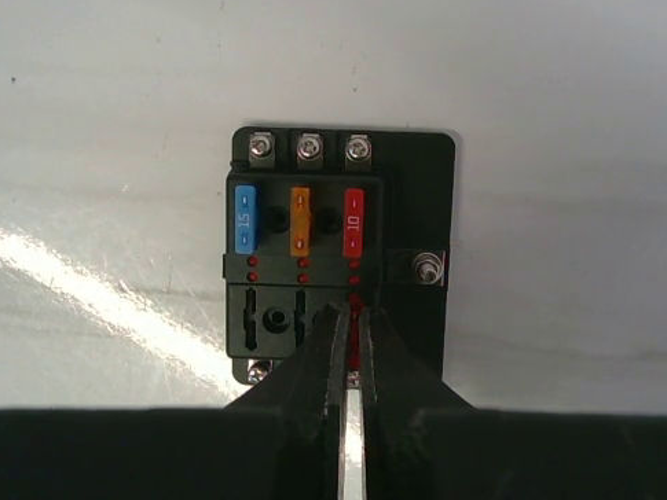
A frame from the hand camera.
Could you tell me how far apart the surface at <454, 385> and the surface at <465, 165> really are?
75 mm
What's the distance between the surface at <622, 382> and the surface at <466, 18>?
132 mm
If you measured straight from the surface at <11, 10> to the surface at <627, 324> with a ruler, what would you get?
226 mm
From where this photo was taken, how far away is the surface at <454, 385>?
183 mm
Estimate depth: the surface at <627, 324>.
176 mm
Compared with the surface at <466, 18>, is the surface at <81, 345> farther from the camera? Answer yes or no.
yes
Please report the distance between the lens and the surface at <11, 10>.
177 mm
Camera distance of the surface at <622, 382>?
179 mm
